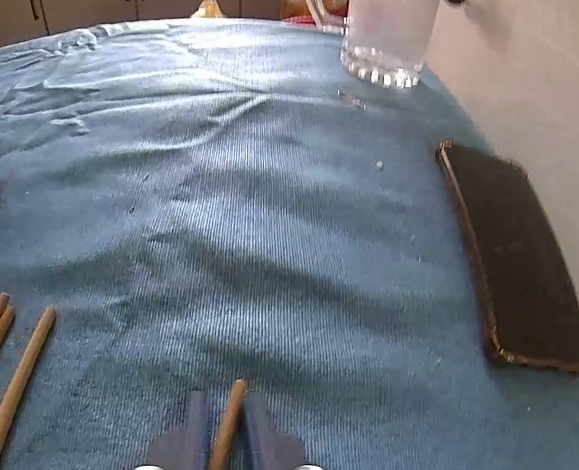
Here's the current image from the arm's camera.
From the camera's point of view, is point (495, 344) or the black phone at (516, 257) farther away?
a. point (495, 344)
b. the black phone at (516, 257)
b.
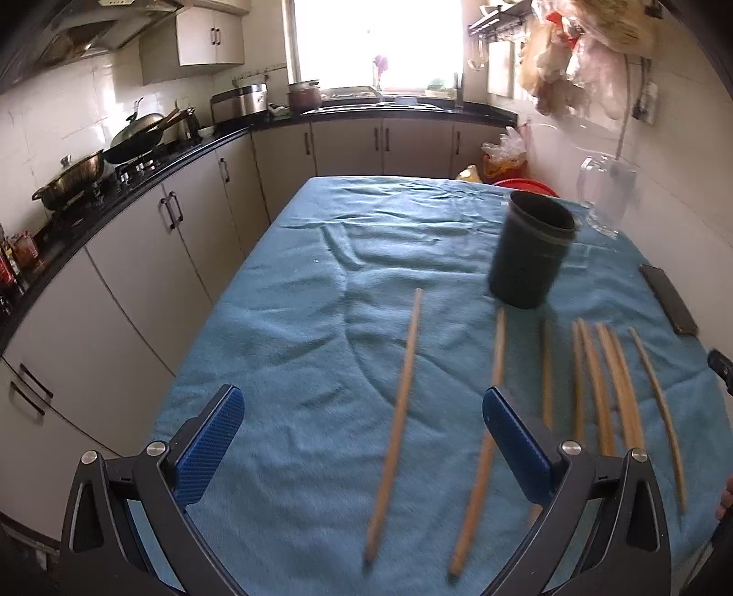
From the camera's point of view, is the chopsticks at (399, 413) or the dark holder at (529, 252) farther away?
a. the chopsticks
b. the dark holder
b.
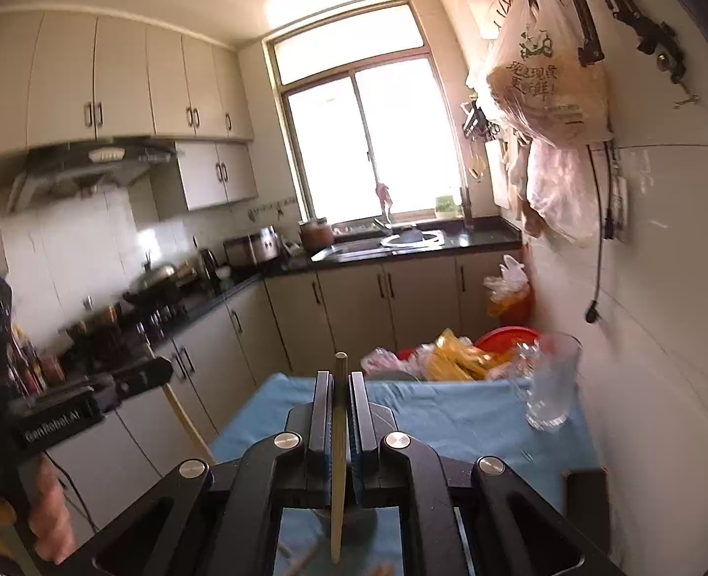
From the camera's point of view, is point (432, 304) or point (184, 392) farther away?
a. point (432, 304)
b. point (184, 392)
a.
